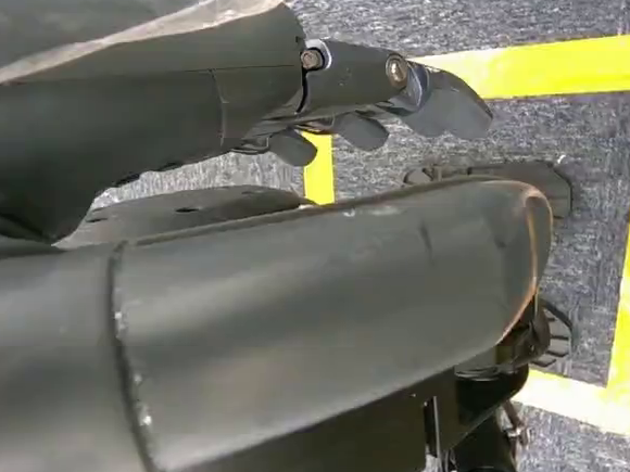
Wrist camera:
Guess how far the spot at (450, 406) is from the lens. around 8.6 in
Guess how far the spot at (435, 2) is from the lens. around 24.0 in
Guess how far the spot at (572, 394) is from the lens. around 24.2 in
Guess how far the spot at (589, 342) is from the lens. around 23.0 in
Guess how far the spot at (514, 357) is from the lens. around 9.0 in
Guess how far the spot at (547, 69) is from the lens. around 21.4 in
